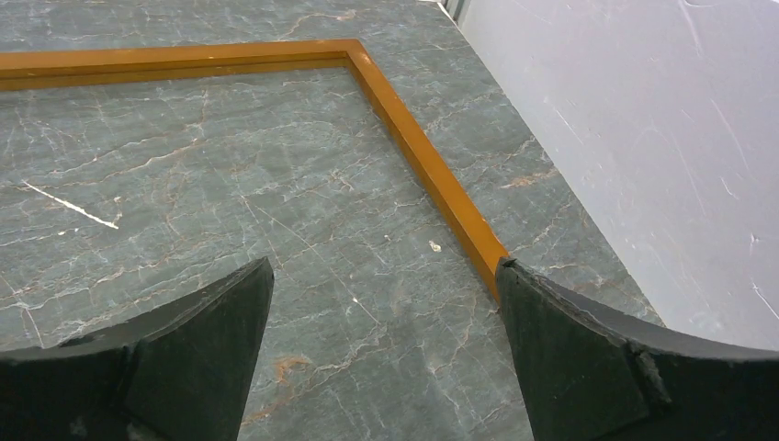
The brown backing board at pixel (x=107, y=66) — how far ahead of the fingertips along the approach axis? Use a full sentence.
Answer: For the fingertips to be even with the brown backing board at pixel (x=107, y=66), the arm must advance 0.197 m.
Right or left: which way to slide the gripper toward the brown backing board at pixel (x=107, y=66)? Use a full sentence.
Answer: For alignment with the brown backing board at pixel (x=107, y=66), the direction of travel is left.
